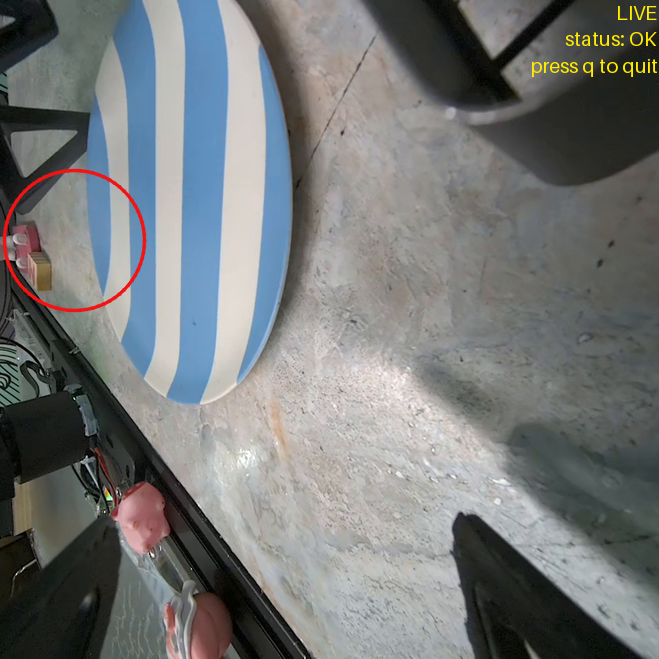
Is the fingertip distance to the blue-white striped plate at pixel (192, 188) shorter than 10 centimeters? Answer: No
